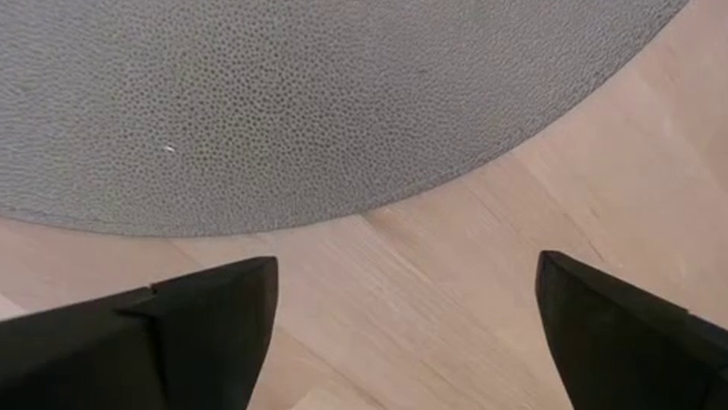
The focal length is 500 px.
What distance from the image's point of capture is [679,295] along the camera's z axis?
0.186 m

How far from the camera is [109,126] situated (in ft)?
0.465

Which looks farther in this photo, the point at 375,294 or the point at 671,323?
the point at 375,294

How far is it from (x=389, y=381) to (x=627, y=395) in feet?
0.382

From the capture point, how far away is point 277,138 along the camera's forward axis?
0.489 ft

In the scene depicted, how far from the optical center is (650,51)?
6.14 inches

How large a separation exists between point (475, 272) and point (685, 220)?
0.079 metres

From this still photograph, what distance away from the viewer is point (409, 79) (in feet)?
0.486

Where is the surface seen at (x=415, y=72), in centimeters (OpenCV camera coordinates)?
(1.5, -4.0, 14.8)

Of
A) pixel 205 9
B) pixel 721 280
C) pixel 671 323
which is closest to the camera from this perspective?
pixel 671 323

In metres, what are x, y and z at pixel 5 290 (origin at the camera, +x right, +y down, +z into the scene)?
(-0.111, 0.027, 0.153)

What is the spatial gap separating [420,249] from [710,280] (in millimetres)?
114

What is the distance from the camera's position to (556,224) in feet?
0.559

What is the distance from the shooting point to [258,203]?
0.154 m

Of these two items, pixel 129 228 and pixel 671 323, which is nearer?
pixel 671 323

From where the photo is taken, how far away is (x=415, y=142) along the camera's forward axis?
6.08 inches

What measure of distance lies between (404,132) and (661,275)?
0.113m

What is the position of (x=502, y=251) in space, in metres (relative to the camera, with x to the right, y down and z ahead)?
(0.048, 0.016, 0.171)

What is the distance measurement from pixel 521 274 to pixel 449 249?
2.9 cm

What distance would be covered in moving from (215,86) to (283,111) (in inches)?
0.80

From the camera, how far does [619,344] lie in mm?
76

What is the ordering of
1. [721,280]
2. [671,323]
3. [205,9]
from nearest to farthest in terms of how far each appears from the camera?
1. [671,323]
2. [205,9]
3. [721,280]

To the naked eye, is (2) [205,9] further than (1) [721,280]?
No
